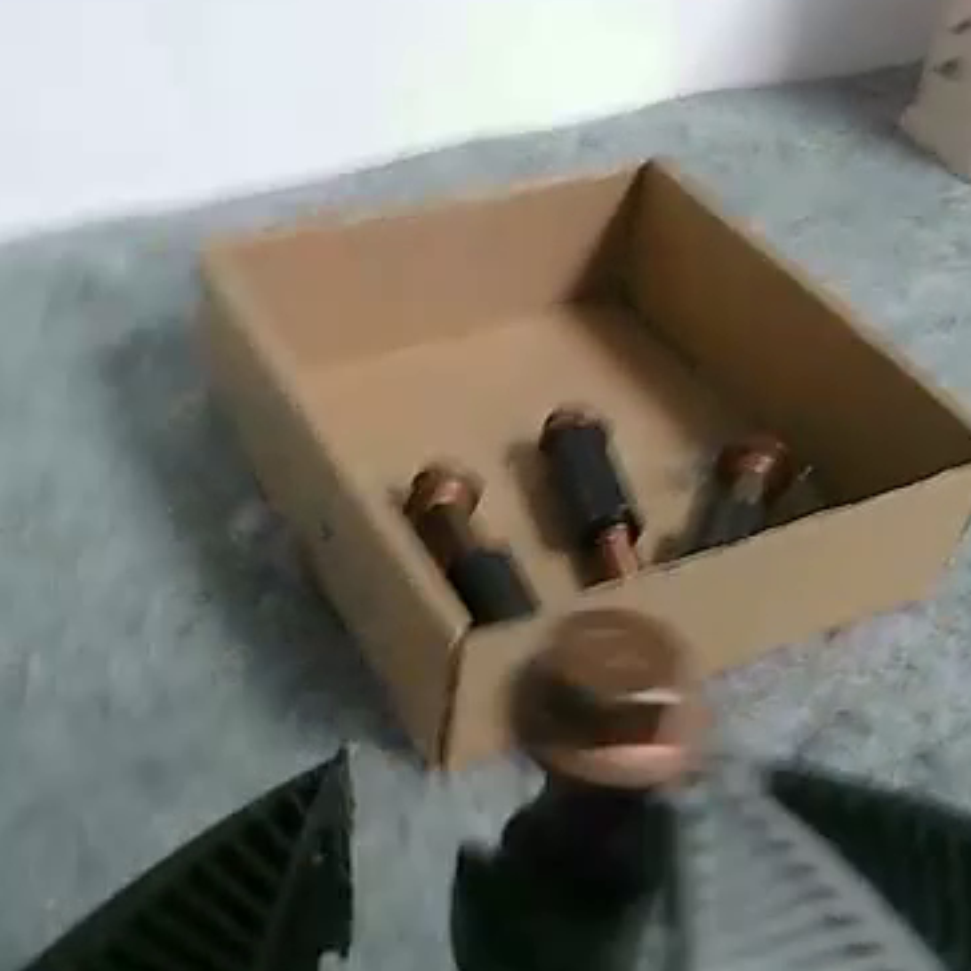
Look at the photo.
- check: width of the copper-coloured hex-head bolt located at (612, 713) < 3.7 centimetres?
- yes
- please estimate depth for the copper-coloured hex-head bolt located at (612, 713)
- 12.1 centimetres
